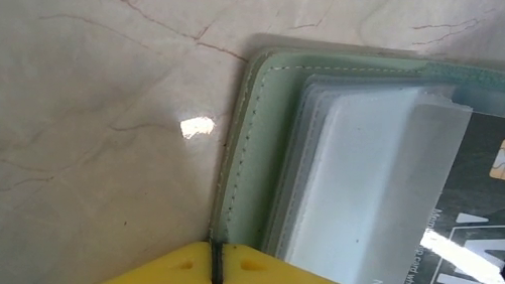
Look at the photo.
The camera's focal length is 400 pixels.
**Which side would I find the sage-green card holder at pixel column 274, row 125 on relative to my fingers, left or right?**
Right

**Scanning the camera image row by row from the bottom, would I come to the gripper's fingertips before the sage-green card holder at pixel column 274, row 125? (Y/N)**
Y

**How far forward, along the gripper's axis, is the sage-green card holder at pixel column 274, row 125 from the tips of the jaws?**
0.8 cm

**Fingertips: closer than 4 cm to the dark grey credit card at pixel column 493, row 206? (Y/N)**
N

